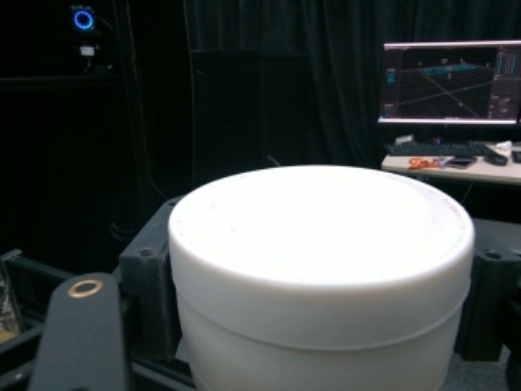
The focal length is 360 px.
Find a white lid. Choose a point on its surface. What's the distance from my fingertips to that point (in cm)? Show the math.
Where the fingertips would meet: pixel (299, 216), depth: about 11.2 cm
White lid: pixel (321, 237), depth: about 6.6 cm
Forward = object depth - fingertip depth = 6.6 - 11.2 = -4.6 cm
Right of the fingertips: about 0.1 cm
Down from the fingertips: about 0.1 cm
Distance = sqrt(forward^2 + right^2 + down^2) = sqrt((-4.6)^2 + 0.1^2 + 0.1^2) = 4.6 cm
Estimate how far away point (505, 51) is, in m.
1.464
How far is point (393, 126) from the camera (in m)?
1.659
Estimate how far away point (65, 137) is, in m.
1.207
